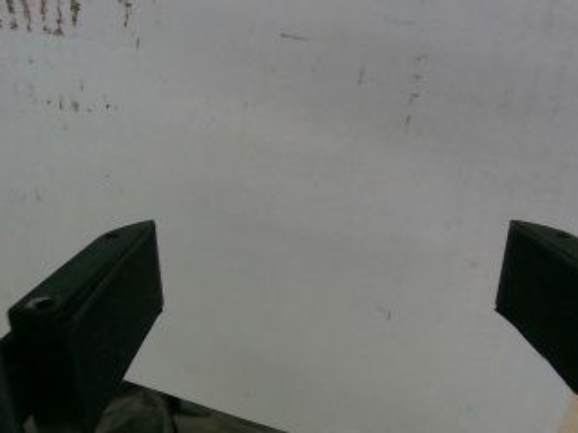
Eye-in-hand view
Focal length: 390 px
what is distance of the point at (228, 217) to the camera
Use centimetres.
It's roughly 23.0 cm from the lens.

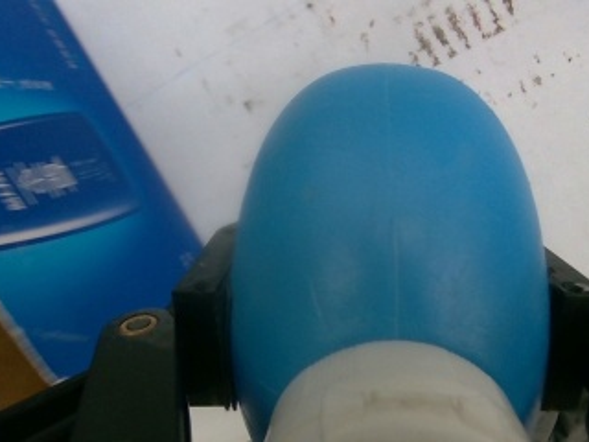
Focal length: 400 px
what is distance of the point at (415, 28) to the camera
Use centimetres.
It's roughly 25.4 cm from the lens.

